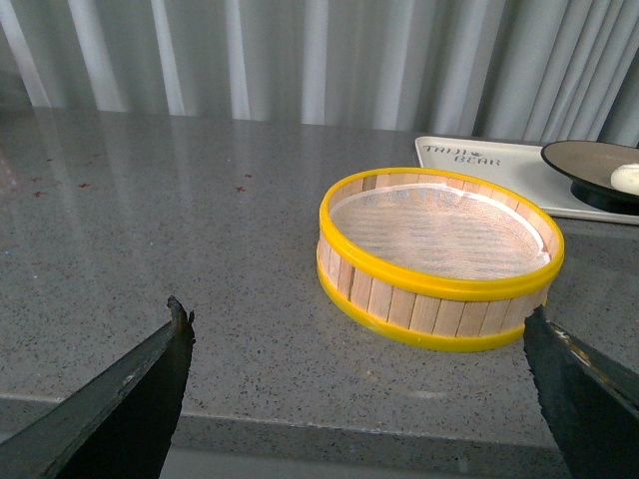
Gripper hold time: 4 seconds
Teleop check — nudging the hand 9.9 centimetres forward, would it still be short of the basket seen at (440, 259)? True or false?
Answer:
True
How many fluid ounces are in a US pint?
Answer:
There are 16 US fluid ounces in a US pint.
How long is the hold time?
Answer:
The gripper hold time is 4 seconds.
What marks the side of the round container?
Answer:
Its side has vertical lines, like narrow wooden slats set side by side.
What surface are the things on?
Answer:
They are on a dark grey, speckled surface that looks like a stone countertop.
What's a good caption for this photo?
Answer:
A round, yellow-rimmed wooden container sits on a grey counter in front of a robot gripper.
